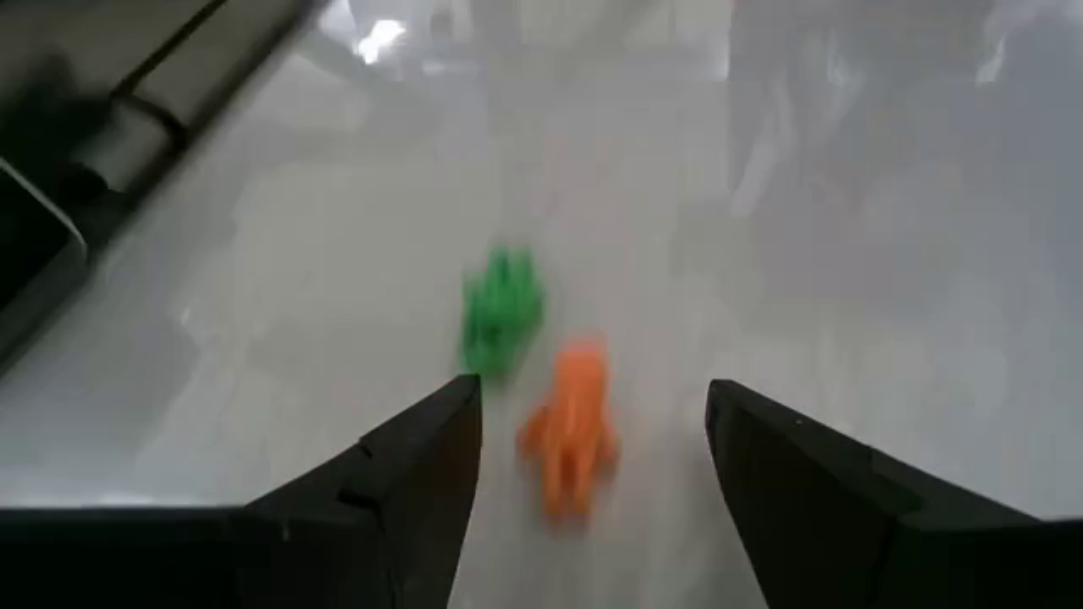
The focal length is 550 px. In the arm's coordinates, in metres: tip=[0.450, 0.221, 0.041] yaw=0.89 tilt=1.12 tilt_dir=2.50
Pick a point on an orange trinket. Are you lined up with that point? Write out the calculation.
Orange trinket: pixel (569, 442)
Going straight down, the gripper lands at: (596, 439)
Error right in the image ≈ -0.006 m
Error up in the image ≈ -0.001 m
Image right, in the arm's axes = (cos(yaw), sin(yaw)) = (cos(0.89), sin(0.89)) = (0.629, 0.777)
Image up, in the arm's axes = (-sin(yaw), cos(yaw)) = (-0.777, 0.629)
Move = error right · image right + error up · image up = -0.006 · (0.629, 0.777) + (-0.001) · (-0.777, 0.629) = (-0.003, -0.005) m
Target = tip + move = (0.450, 0.221) + (-0.003, -0.005) = (0.447, 0.216) m
Distance to move = √((-0.003)² + (-0.005)²) = 0.006 m
Lined up (within 0.02 m)? 0.006 < 0.02, so yes
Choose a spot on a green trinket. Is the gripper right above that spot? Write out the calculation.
Green trinket: pixel (501, 308)
Going straight down, the gripper lands at: (596, 439)
Error right in the image ≈ -0.021 m
Error up in the image ≈ 0.034 m
Image right, in the arm's axes = (cos(yaw), sin(yaw)) = (cos(0.89), sin(0.89)) = (0.629, 0.777)
Image up, in the arm's axes = (-sin(yaw), cos(yaw)) = (-0.777, 0.629)
Move = error right · image right + error up · image up = -0.021 · (0.629, 0.777) + 0.034 · (-0.777, 0.629) = (-0.040, 0.005) m
Target = tip + move = (0.450, 0.221) + (-0.040, 0.005) = (0.410, 0.226) m
Distance to move = √((-0.040)² + 0.005²) = 0.040 m
Lined up (within 0.02 m)? 0.040 ≥ 0.02, so no
